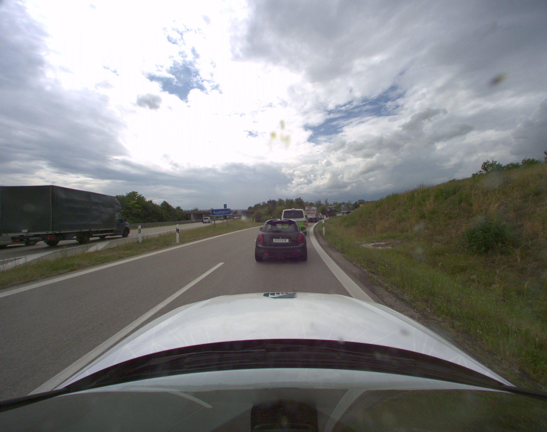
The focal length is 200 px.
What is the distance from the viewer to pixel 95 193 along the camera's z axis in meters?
13.8

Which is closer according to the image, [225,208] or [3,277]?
[3,277]

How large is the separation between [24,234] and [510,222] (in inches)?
762

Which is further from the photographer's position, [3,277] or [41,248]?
[41,248]

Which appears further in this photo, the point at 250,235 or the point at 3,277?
the point at 250,235

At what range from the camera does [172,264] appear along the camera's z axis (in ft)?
22.1

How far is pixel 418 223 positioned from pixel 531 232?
16.7 ft

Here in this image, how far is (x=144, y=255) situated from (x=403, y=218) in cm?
1395

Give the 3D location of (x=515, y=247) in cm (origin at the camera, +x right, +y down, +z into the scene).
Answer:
(655, 88, 563)

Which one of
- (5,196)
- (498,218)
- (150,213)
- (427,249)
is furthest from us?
(150,213)

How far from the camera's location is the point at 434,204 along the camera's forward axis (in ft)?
37.1

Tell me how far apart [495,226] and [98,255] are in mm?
13684

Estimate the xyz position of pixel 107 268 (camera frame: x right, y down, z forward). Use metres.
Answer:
(-5.17, 1.61, 6.24)

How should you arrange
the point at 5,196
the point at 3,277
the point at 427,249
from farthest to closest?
the point at 5,196, the point at 427,249, the point at 3,277

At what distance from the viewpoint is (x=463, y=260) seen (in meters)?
6.00

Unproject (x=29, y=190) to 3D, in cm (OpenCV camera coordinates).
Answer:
(-1166, -113, 961)

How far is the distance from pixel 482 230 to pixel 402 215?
6859 millimetres

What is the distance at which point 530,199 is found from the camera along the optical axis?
273 inches

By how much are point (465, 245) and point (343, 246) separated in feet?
13.5

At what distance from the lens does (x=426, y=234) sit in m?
9.09

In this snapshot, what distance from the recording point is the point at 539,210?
20.2 ft

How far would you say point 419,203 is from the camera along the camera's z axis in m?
12.5

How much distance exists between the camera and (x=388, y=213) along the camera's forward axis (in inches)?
624
